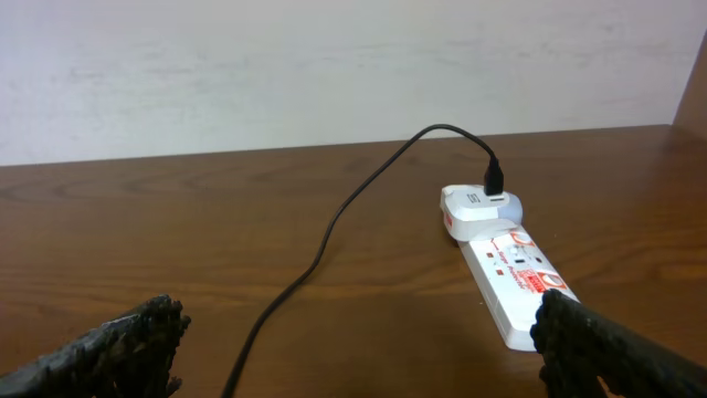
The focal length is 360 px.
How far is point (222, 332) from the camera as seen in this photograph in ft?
0.98

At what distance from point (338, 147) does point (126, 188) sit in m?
0.34

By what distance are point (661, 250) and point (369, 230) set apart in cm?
29.1

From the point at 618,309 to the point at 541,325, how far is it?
10.76 inches

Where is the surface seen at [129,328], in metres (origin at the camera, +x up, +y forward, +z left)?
(-0.028, 0.076, 0.047)

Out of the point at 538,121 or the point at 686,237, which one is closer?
the point at 686,237

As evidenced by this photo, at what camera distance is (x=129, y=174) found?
0.59 metres

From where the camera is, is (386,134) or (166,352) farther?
(386,134)

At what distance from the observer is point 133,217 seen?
47.1 centimetres

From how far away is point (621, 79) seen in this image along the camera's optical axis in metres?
0.58

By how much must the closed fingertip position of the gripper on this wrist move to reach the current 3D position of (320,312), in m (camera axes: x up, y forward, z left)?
(-0.065, 0.215, 0.025)

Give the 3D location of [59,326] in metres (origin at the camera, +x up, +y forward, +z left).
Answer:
(-0.117, 0.320, 0.263)

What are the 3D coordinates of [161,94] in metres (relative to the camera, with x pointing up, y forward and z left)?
(0.164, 0.567, 0.300)

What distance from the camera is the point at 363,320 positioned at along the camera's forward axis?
0.982 feet

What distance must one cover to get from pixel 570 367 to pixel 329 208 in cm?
37.9

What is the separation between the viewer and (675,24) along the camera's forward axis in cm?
54.4

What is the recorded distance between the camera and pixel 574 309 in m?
0.08

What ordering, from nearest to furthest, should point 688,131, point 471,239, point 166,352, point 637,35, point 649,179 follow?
point 166,352 < point 471,239 < point 649,179 < point 637,35 < point 688,131

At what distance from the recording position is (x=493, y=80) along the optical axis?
22.79 inches

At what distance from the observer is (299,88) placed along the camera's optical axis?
573 mm

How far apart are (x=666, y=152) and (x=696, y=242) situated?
24.7 cm

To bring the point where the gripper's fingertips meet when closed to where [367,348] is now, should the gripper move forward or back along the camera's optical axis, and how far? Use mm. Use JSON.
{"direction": "forward", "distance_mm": 181}

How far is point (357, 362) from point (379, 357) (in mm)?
17

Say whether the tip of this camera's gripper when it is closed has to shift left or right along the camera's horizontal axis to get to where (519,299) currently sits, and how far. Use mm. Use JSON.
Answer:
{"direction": "right", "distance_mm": 132}

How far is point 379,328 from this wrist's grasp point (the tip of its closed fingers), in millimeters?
210

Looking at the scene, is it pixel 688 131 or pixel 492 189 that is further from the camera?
pixel 688 131

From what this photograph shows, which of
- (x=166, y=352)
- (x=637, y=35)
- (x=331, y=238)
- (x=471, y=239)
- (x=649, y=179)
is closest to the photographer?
(x=166, y=352)
